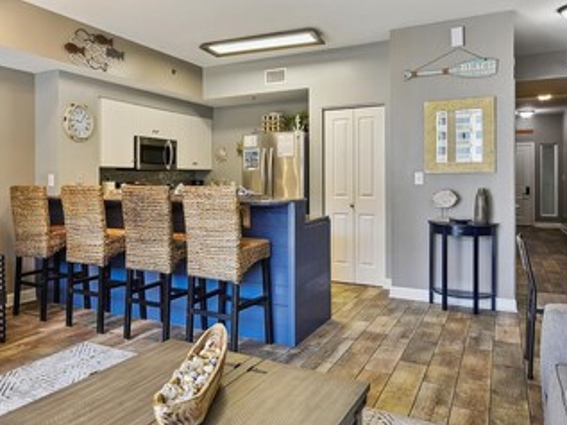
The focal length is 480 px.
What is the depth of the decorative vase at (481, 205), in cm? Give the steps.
Edges: (482, 187), (481, 223)
Actual size ≈ 31.4 cm
Size in pixels = √((482 - 481)² + (223 - 187)²) = 36 px
Depth = focal length × actual size / size in pixels = 480 × 31.4 / 36 = 418.7 cm
